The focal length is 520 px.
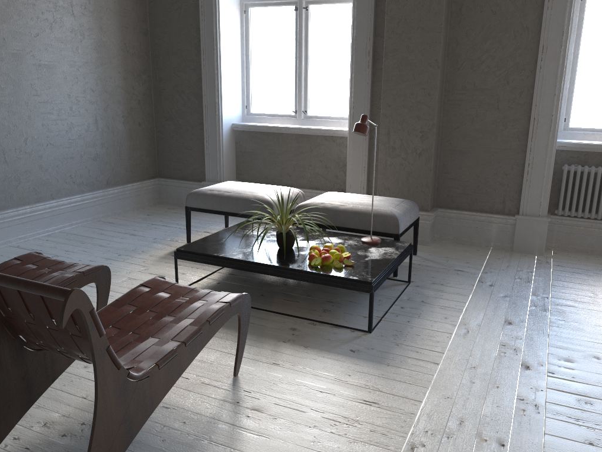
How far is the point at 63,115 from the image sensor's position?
4.66 metres

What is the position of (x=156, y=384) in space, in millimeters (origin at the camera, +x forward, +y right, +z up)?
(1906, -517, -569)

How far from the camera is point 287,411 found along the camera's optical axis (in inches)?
84.9

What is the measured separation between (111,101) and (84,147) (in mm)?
547

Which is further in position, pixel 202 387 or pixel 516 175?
pixel 516 175

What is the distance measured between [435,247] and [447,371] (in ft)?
6.73

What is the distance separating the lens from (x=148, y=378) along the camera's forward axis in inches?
73.3

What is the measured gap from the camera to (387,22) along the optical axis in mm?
4175

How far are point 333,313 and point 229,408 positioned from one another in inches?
41.6

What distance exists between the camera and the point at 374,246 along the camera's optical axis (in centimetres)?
339

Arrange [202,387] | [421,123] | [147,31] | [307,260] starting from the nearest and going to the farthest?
[202,387], [307,260], [421,123], [147,31]

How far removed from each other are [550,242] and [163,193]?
394 cm

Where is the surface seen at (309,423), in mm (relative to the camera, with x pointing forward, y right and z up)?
(2076, 34, -782)

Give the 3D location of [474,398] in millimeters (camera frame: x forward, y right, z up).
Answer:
(2238, 749, -744)

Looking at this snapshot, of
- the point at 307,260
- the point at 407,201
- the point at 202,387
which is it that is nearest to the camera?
the point at 202,387

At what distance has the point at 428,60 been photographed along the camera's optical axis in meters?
4.10

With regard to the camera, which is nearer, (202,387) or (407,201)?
(202,387)

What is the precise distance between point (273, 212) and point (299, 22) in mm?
2645

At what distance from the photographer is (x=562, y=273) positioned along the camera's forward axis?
12.4 ft

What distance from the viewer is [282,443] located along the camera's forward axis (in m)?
1.96

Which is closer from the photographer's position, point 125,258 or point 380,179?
point 125,258

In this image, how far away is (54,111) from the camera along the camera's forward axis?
4.58 m

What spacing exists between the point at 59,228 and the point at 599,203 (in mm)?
4572
